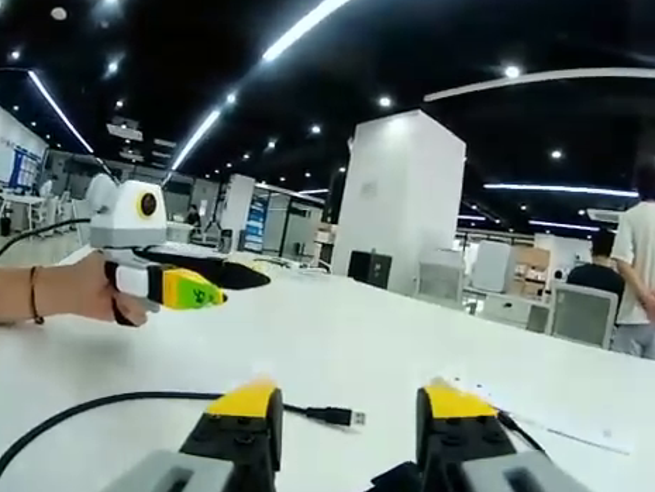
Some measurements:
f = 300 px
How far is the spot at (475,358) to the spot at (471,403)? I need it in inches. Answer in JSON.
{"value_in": 18.1}
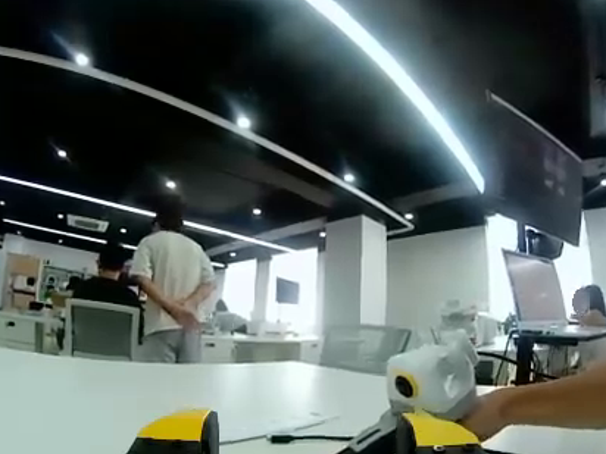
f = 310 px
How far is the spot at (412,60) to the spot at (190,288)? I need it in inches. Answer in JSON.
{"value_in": 90.8}
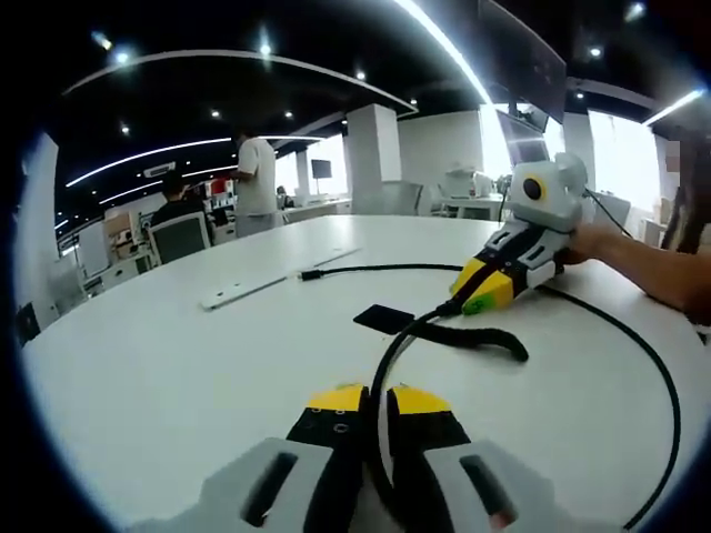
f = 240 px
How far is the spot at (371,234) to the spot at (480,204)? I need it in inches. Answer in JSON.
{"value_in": 67.7}
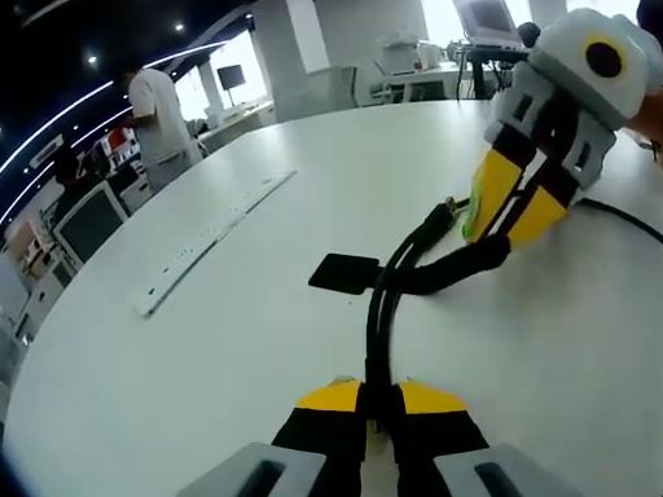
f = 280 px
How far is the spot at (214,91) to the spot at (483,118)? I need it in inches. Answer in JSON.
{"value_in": 235.4}
